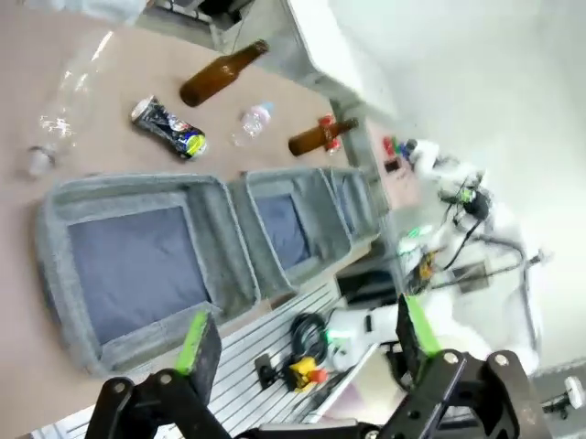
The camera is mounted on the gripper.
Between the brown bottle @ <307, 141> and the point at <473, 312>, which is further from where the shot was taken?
The point at <473, 312>
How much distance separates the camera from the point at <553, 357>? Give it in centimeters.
266.7 centimeters
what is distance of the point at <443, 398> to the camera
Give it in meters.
0.073 meters
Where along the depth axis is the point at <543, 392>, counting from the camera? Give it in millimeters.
2464 millimeters
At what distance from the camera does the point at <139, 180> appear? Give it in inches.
15.2 inches
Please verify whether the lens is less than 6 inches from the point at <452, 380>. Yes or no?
Yes
